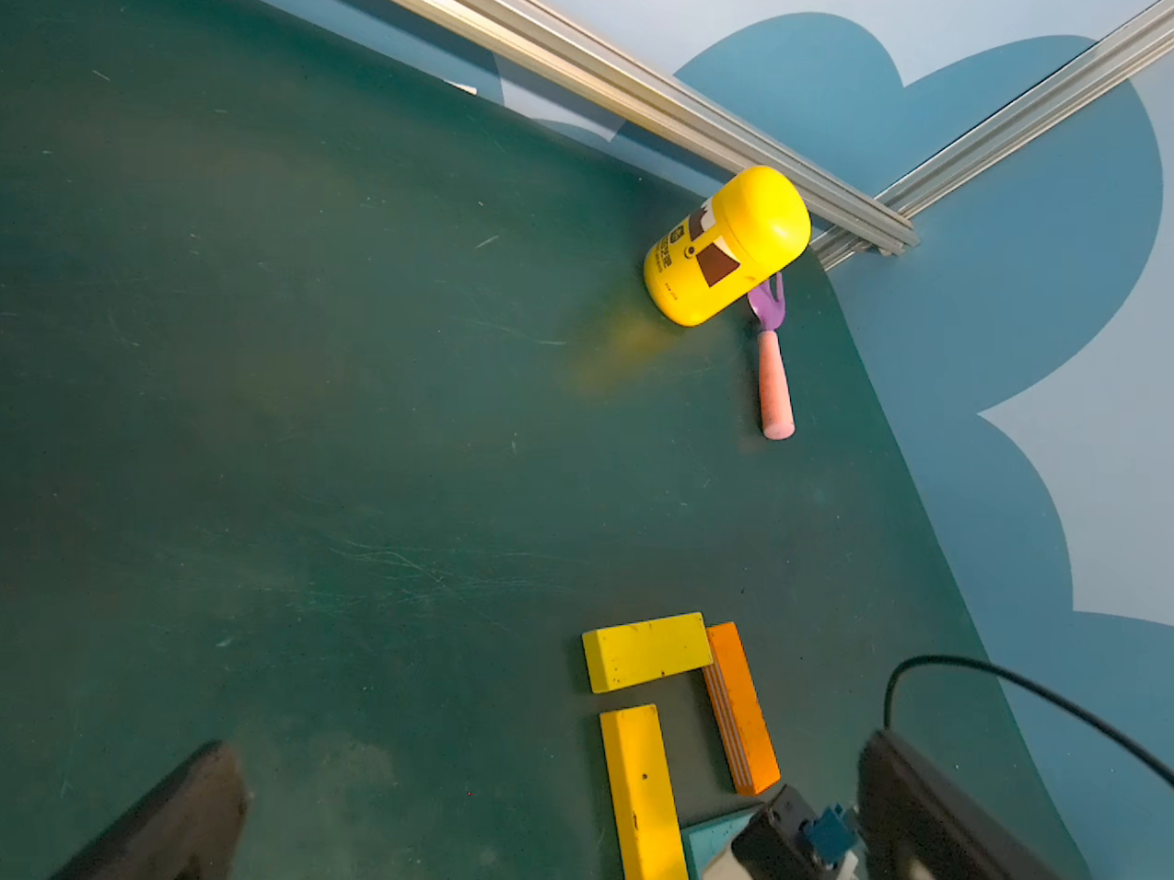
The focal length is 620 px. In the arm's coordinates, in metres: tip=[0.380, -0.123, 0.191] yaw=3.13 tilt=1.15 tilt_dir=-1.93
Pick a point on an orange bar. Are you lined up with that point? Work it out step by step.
Orange bar: pixel (748, 745)
Spot straight below the gripper: (243, 770)
Error right in the picture ≈ 0.267 m
Error up in the picture ≈ 0.016 m
Picture right, in the arm's axes = (cos(yaw), sin(yaw)) = (cos(3.13), sin(3.13)) = (-1.000, 0.012)
Picture up, in the arm's axes = (-sin(yaw), cos(yaw)) = (-0.012, -1.000)
Move = error right · picture right + error up · picture up = 0.267 · (-1.000, 0.012) + 0.016 · (-0.012, -1.000) = (-0.267, -0.013) m
Goal = tip + move = (0.380, -0.123) + (-0.267, -0.013) = (0.113, -0.136) m
Length of the move = √((-0.267)² + (-0.013)²) = 0.267 m
Lined up (within 0.02 m)? 0.267 ≥ 0.02, so no
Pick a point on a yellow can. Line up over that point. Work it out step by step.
Yellow can: pixel (741, 238)
Spot straight below the gripper: (243, 770)
Error right in the picture ≈ 0.228 m
Error up in the picture ≈ 0.297 m
Picture right, in the arm's axes = (cos(yaw), sin(yaw)) = (cos(3.13), sin(3.13)) = (-1.000, 0.012)
Picture up, in the arm's axes = (-sin(yaw), cos(yaw)) = (-0.012, -1.000)
Move = error right · picture right + error up · picture up = 0.228 · (-1.000, 0.012) + 0.297 · (-0.012, -1.000) = (-0.232, -0.294) m
Goal = tip + move = (0.380, -0.123) + (-0.232, -0.294) = (0.148, -0.417) m
Length of the move = √((-0.232)² + (-0.294)²) = 0.375 m
Lined up before moving (within 0.02 m)? 0.375 ≥ 0.02, so no
